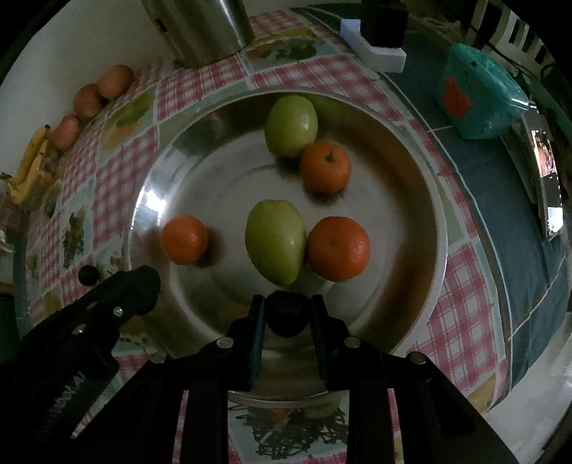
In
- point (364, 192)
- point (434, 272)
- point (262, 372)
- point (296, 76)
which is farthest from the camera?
point (296, 76)

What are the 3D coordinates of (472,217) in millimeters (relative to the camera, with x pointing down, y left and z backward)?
(-24, -163, -138)

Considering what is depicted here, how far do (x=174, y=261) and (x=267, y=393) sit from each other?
0.368 ft

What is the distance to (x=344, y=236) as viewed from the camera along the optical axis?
4.69 inches

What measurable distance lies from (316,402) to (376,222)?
5.02 inches

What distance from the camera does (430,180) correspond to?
0.117m

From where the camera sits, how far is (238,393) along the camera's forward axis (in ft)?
0.374

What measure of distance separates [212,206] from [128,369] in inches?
7.59

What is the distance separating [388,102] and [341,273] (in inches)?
7.05

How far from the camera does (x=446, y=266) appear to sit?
0.136 m

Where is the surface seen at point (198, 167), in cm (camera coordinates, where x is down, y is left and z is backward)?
(-6.8, 7.6, -17.5)

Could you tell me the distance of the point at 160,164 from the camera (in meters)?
0.155

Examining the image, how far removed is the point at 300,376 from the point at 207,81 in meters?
0.321

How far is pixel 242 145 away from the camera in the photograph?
0.573 feet

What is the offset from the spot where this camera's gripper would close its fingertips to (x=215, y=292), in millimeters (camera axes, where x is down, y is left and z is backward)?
(-1, 54, -29)

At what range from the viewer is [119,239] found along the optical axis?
0.185 meters

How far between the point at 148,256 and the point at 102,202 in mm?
139

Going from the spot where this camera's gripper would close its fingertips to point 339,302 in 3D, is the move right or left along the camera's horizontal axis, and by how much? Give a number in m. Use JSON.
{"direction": "right", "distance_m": 0.036}

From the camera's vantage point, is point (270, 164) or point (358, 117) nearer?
point (358, 117)

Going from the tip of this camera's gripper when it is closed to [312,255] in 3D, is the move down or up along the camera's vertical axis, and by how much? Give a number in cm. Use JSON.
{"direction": "up", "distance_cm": 3.1}

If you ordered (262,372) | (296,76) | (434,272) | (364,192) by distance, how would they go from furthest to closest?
(296,76) → (364,192) → (262,372) → (434,272)

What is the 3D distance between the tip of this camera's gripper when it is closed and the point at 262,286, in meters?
0.032

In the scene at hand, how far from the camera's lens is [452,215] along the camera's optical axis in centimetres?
14.2

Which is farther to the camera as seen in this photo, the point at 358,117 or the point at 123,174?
the point at 123,174

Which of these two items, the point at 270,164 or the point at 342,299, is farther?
the point at 270,164

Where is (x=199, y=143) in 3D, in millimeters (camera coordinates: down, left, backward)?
(-89, 74, -166)

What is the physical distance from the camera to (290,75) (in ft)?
0.619
